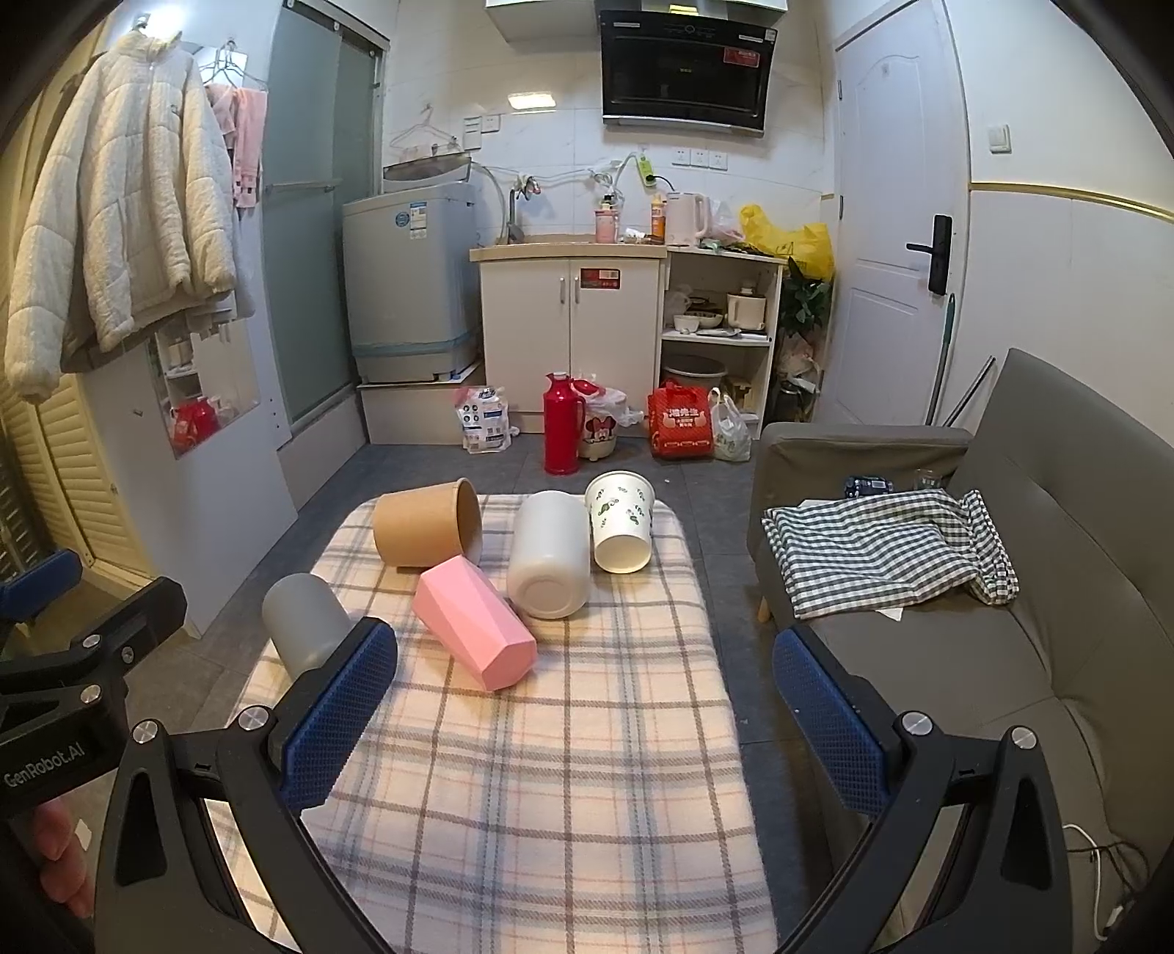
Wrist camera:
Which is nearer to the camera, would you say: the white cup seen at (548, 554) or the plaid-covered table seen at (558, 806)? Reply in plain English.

Of the white cup seen at (548, 554) and the plaid-covered table, the shallower in depth is the plaid-covered table.

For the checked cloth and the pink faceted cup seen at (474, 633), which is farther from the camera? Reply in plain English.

Comparing how far the checked cloth and the pink faceted cup seen at (474, 633) are from the camera, the farther is the checked cloth.

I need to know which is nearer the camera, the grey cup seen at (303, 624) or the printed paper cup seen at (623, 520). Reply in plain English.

The grey cup seen at (303, 624) and the printed paper cup seen at (623, 520) differ in depth, and the closer of them is the grey cup.

